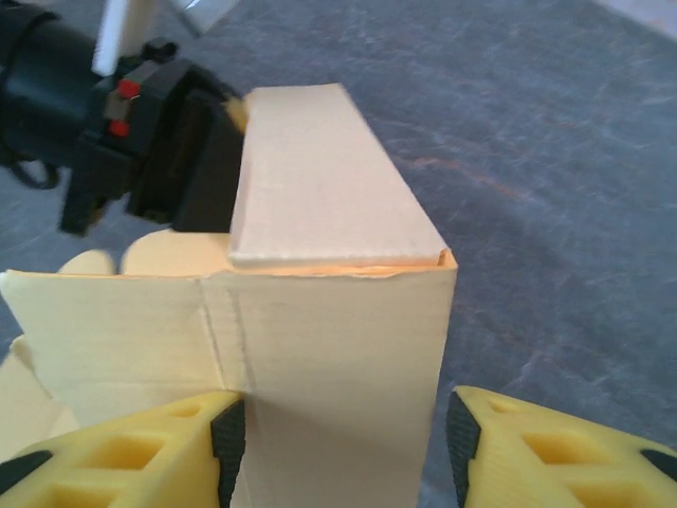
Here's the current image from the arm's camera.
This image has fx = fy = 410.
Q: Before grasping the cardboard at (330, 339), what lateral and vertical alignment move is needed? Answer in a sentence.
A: The offset is 3 mm left and 23 mm up.
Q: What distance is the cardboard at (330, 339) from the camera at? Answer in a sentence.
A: The depth is 79 mm.
